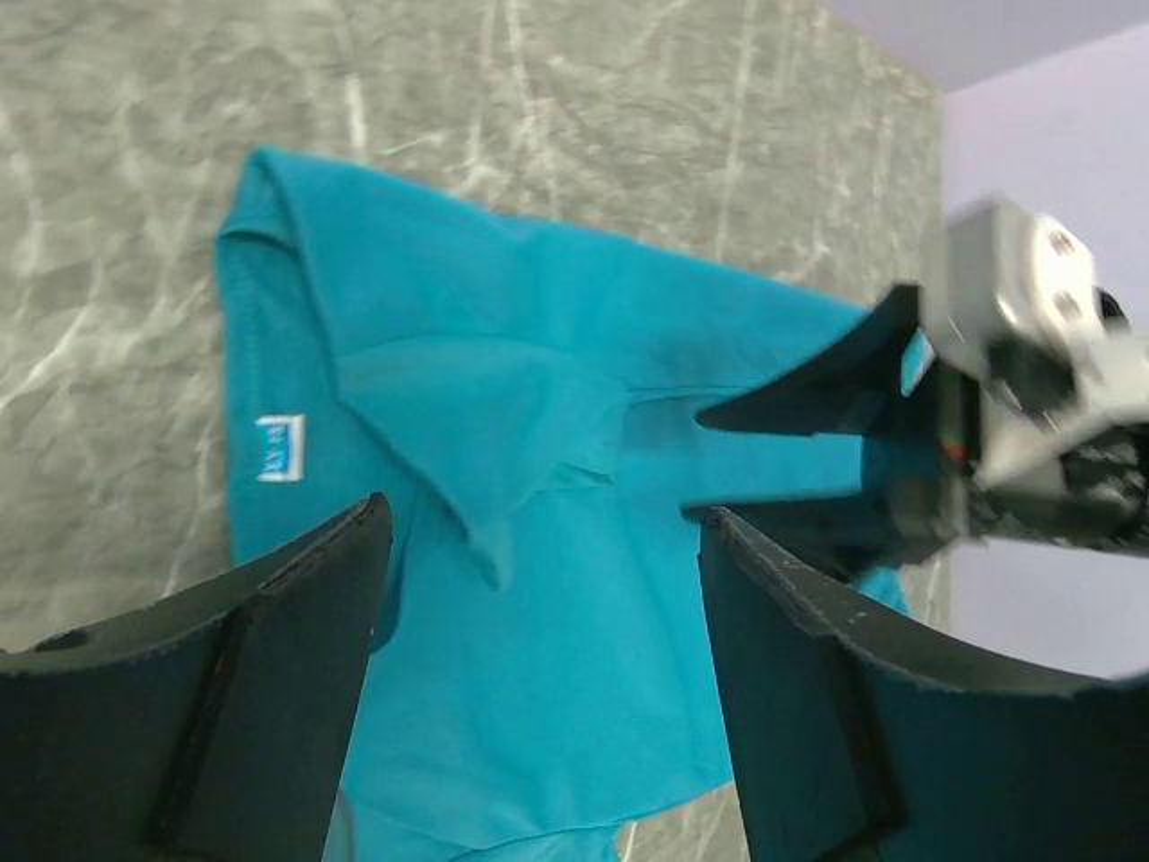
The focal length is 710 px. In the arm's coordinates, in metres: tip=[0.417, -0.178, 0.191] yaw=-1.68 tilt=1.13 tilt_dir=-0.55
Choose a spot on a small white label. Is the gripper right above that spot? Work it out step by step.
Small white label: pixel (280, 431)
Where the gripper would land: (268, 500)
Offset right in the image ≈ 0.004 m
Offset up in the image ≈ 0.027 m
Image right, in the arm's axes = (cos(yaw), sin(yaw)) = (cos(-1.68), sin(-1.68)) = (-0.109, -0.994)
Image up, in the arm's axes = (-sin(yaw), cos(yaw)) = (0.994, -0.109)
Move = offset right × image right + offset up × image up = 0.004 × (-0.109, -0.994) + 0.027 × (0.994, -0.109) = (0.026, -0.007) m
Target = tip + move = (0.417, -0.178) + (0.026, -0.007) = (0.443, -0.185) m
Length of the move = √(0.026² + (-0.007)²) = 0.027 m
Lined up (within 0.02 m)? 0.027 ≥ 0.02, so no
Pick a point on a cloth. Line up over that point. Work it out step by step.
Cloth: pixel (489, 369)
Where the gripper would land: (268, 500)
Offset right in the image ≈ 0.098 m
Offset up in the image ≈ 0.063 m
Image right, in the arm's axes = (cos(yaw), sin(yaw)) = (cos(-1.68), sin(-1.68)) = (-0.109, -0.994)
Image up, in the arm's axes = (-sin(yaw), cos(yaw)) = (0.994, -0.109)
Move = offset right × image right + offset up × image up = 0.098 × (-0.109, -0.994) + 0.063 × (0.994, -0.109) = (0.052, -0.104) m
Target = tip + move = (0.417, -0.178) + (0.052, -0.104) = (0.469, -0.282) m
Length of the move = √(0.052² + (-0.104)²) = 0.116 m
Lined up before the move (within 0.02 m)? 0.116 ≥ 0.02, so no
